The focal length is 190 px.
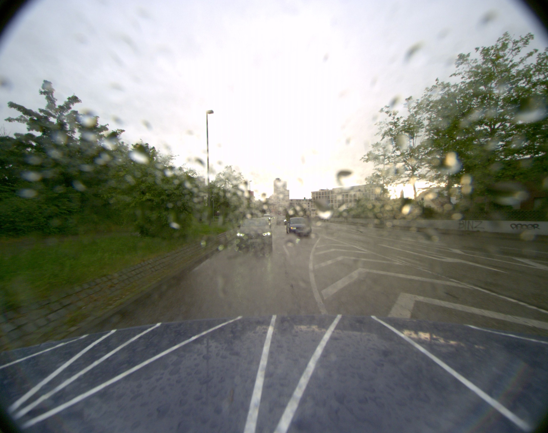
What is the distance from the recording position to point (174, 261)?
6.14m

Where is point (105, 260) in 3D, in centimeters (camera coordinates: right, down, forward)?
(-386, 96, 438)

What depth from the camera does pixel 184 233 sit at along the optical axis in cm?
801

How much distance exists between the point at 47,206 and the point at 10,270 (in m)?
8.72

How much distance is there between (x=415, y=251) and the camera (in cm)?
847

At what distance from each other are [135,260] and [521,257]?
12728mm

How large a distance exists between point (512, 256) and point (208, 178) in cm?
1752

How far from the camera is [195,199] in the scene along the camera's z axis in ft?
26.0

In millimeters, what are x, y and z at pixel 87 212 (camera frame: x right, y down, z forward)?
(-11418, -351, 11715)

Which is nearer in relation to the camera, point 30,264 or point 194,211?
point 30,264

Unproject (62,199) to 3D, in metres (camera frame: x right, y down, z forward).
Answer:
(-10.83, -0.97, 9.79)

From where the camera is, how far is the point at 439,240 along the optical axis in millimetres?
11760

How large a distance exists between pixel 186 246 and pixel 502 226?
20.3m

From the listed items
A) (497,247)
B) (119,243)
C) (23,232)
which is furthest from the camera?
(497,247)

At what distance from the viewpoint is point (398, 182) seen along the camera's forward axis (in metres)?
25.3

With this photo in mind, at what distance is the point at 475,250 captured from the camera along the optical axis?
8.61 meters

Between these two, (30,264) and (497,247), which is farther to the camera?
(497,247)

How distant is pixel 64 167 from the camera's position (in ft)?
33.4

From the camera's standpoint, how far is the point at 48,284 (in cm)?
306

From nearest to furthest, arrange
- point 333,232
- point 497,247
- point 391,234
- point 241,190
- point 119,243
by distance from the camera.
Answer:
point 119,243 < point 497,247 < point 391,234 < point 333,232 < point 241,190

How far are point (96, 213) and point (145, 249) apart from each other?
11.2 meters

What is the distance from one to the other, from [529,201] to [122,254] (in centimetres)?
4202

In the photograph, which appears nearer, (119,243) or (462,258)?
(119,243)
